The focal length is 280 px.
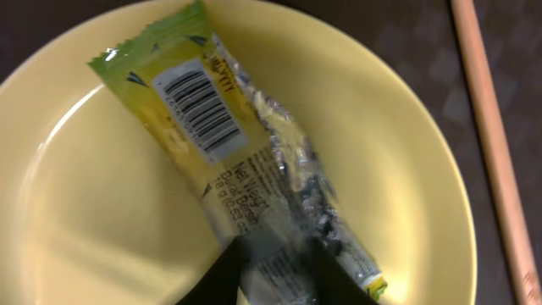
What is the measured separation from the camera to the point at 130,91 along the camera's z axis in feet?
0.271

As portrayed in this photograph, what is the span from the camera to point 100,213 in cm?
11.0

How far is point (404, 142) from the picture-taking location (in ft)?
0.327

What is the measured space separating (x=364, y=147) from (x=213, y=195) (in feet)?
0.196

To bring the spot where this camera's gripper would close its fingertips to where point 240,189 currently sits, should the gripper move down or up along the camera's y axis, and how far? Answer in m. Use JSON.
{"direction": "up", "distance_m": 0.023}

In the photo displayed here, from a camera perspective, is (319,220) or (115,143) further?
(115,143)

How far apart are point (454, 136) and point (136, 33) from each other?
0.409 feet

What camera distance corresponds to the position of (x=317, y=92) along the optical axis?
104mm

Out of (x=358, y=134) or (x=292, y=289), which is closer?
(x=292, y=289)

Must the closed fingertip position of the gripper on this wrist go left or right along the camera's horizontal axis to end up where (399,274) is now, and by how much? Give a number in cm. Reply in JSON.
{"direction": "right", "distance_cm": 5.0}

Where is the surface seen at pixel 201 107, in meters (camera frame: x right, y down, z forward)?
(-0.021, -0.013, 0.079)

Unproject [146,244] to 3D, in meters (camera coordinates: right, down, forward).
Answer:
(-0.051, 0.037, 0.111)

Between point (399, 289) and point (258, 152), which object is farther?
point (399, 289)

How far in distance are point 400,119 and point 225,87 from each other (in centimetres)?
6.2

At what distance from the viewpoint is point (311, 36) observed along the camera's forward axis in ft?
0.313

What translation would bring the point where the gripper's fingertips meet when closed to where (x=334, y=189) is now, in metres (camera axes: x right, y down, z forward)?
(0.025, -0.019, 0.015)

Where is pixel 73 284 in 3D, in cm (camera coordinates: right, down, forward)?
(-8.0, 5.3, 10.9)

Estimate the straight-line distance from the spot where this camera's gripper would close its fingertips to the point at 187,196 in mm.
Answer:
40

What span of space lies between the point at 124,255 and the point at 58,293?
0.095 feet

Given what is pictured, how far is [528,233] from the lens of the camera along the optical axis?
111mm

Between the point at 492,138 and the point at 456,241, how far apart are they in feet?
0.144

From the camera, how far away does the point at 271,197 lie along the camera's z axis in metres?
0.078

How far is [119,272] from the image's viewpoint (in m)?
0.111

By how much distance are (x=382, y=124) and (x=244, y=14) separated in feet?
0.205

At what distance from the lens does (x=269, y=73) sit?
0.105m
